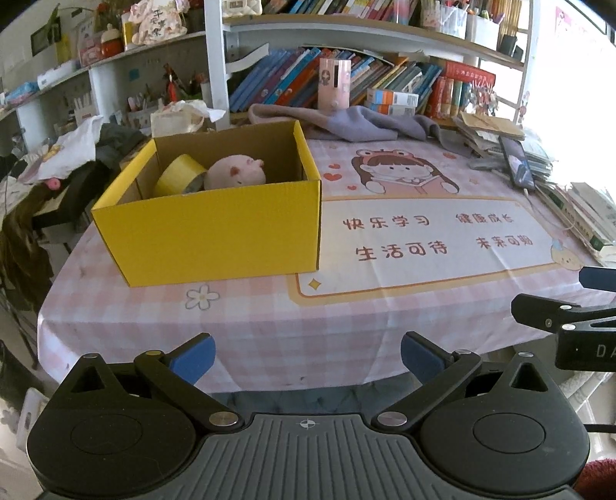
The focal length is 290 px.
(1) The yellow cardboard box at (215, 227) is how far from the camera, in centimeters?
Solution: 26.3cm
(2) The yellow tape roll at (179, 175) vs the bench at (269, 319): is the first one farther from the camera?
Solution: Yes
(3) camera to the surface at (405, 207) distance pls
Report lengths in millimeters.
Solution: 434mm
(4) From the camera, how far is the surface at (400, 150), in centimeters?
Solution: 61.6cm
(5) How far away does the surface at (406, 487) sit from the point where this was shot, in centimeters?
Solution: 3.9cm
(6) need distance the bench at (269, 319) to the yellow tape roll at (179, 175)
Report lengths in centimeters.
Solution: 23.0cm
